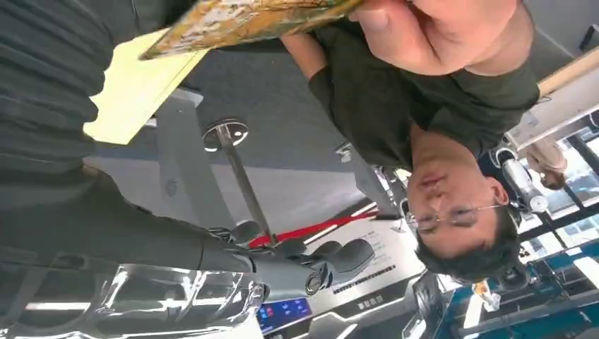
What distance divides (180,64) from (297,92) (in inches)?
73.77

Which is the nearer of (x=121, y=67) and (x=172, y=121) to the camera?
(x=121, y=67)

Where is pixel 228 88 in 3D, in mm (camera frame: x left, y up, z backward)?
(465, 543, -1980)

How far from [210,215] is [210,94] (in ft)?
2.852

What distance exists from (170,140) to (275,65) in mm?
831

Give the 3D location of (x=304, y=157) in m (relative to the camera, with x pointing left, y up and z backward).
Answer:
(-0.046, 0.175, -3.562)

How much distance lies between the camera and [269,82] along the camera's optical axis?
6.910 ft

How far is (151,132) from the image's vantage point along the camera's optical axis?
6.411 feet

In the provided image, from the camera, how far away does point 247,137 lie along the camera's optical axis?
102.95 inches

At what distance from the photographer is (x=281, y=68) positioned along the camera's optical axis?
2032 millimetres

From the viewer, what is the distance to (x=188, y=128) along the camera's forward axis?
1.750 m

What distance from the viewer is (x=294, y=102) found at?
2472mm

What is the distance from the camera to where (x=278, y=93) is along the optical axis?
7.470ft

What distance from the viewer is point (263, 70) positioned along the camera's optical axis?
1.976m

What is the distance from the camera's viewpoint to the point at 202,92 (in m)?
1.907

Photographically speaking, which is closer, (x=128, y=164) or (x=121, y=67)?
(x=121, y=67)

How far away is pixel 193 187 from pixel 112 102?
0.986 metres

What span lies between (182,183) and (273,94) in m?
1.055

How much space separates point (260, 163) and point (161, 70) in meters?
2.626

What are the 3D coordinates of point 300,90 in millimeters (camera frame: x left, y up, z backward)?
(-3, 631, -2367)
